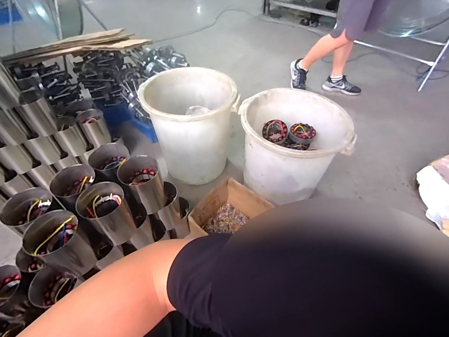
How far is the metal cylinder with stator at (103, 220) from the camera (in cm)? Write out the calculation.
Endpoints: (84, 190), (134, 234)
Actual size ≈ 20.3 cm
Size in the image = sqrt((134 - 84)^2 + (234 - 190)^2) = 67 px
Focal length ≈ 240 px
Distance = focal length * actual size / size in the image = 240 * 20.3 / 67 = 72.7 cm
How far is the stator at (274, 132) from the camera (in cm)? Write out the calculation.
Endpoints: (261, 132), (288, 132)
Actual size ≈ 12.2 cm
Size in the image = 288 - 261 = 27 px
Distance = focal length * actual size / size in the image = 240 * 12.2 / 27 = 108.4 cm
